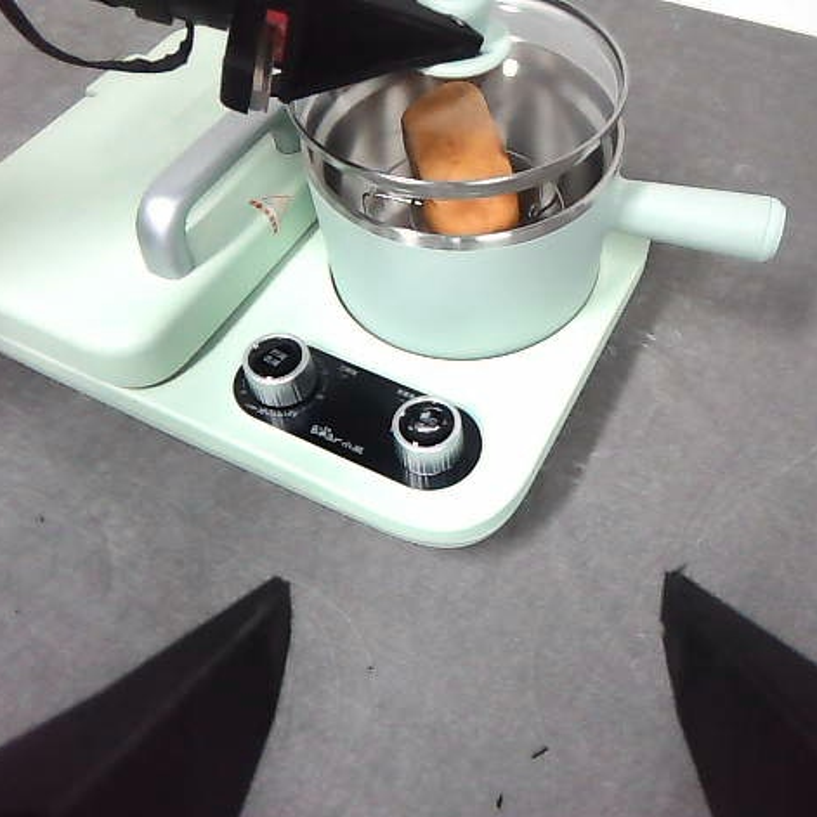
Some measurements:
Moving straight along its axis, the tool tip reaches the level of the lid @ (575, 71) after 32.3 centimetres.
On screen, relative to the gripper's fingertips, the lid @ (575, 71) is higher.
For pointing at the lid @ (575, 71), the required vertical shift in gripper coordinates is up.
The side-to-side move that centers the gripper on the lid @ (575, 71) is 4.9 centimetres right.
